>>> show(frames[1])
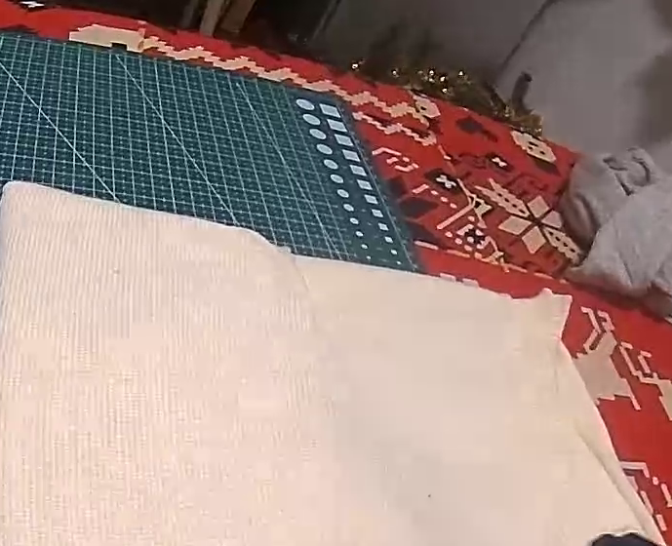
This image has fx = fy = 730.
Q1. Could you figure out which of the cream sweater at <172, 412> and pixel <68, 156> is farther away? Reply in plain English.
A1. Ranking the cream sweater at <172, 412> and pixel <68, 156> by depth, the farther comes out as pixel <68, 156>.

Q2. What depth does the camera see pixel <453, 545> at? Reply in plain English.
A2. The camera is separated from pixel <453, 545> by 25.1 centimetres.

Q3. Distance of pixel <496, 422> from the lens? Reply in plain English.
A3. Looking through the camera, pixel <496, 422> is about 31.0 centimetres away.

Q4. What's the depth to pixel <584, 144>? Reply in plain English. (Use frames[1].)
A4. The range from the camera to pixel <584, 144> is 172.7 centimetres.

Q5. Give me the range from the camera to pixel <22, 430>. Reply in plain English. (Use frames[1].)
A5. The camera is separated from pixel <22, 430> by 19.5 centimetres.

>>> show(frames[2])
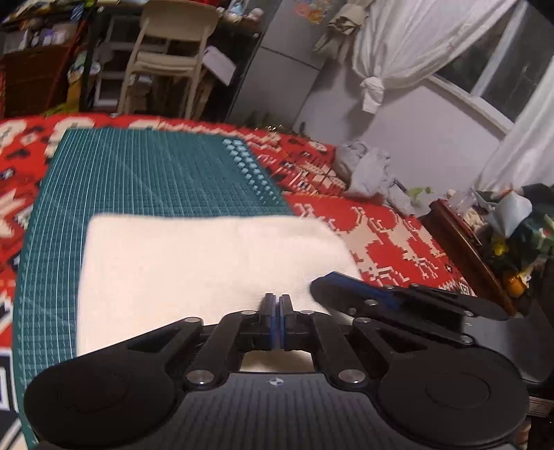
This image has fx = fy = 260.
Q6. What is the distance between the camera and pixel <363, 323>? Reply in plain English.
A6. The distance from the camera to pixel <363, 323> is 9.3 centimetres.

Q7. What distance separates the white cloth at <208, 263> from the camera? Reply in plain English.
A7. The white cloth at <208, 263> lies at roughly 16.0 centimetres from the camera.

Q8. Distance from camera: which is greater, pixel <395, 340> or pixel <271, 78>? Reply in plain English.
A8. Comparing pixel <395, 340> with pixel <271, 78>, the object at greater depth is pixel <271, 78>.

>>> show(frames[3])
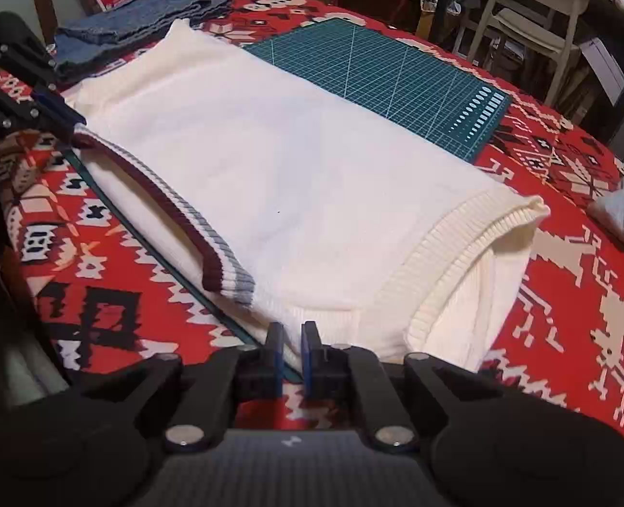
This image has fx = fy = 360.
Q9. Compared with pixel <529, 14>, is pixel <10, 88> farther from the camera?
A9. Nope

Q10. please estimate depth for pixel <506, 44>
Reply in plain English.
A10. In this image, the depth of pixel <506, 44> is roughly 127.0 centimetres.

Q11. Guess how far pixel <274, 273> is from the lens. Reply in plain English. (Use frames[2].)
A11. The distance between the lens and pixel <274, 273> is 17.7 centimetres.

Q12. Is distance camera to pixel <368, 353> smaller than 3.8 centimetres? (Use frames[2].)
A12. Nope

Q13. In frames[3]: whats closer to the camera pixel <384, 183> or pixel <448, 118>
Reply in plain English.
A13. The nearer to the camera, of pixel <384, 183> and pixel <448, 118>, is pixel <384, 183>.

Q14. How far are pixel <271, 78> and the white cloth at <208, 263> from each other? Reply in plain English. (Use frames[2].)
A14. A string stretched from pixel <271, 78> to the white cloth at <208, 263> would measure 162.9 centimetres.

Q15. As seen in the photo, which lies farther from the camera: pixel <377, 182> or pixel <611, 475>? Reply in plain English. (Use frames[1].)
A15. Checking pixel <377, 182> against pixel <611, 475>, the farther from the camera turns out to be pixel <377, 182>.

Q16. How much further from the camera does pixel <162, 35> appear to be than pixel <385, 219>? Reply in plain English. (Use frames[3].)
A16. Behind pixel <385, 219>, at a greater camera distance, sits pixel <162, 35>, by 17.9 centimetres.

